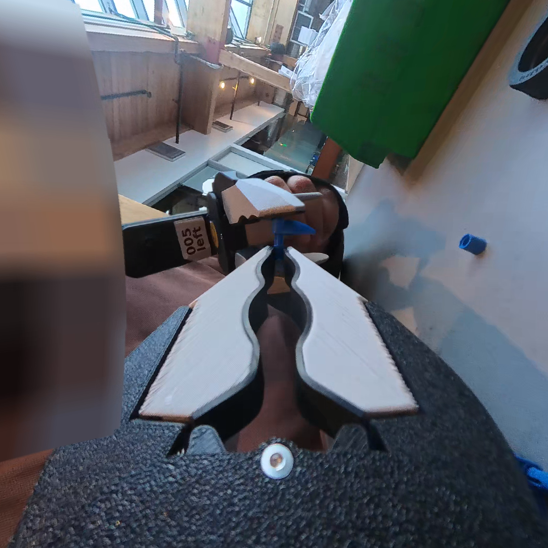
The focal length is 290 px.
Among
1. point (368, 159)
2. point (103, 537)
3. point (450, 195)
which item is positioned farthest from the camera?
point (368, 159)

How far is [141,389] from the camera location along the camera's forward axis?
0.225 feet

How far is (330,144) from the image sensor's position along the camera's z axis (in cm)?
51.1

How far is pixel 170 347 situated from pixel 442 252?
5.83 inches

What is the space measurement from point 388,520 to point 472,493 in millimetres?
19

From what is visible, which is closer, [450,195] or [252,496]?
[252,496]

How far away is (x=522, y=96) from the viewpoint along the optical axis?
143 mm

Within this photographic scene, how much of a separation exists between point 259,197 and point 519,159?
123 mm

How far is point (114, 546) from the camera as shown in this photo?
42 mm

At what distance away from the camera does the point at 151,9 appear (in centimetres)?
467.8

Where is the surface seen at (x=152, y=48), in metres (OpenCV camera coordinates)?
(-1.508, -2.812, 3.645)

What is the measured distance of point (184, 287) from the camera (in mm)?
316

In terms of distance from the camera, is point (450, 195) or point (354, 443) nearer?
point (354, 443)

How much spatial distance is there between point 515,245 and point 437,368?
72mm

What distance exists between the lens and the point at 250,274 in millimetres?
112

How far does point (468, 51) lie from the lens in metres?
0.218

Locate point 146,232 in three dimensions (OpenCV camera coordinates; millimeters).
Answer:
(-107, -35, 242)

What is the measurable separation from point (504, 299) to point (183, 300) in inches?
10.49

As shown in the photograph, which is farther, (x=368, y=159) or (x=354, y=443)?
(x=368, y=159)

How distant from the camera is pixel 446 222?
165 mm

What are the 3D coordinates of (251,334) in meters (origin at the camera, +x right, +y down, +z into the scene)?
(-0.007, 0.018, 0.085)

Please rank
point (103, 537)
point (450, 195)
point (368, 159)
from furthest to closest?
point (368, 159), point (450, 195), point (103, 537)
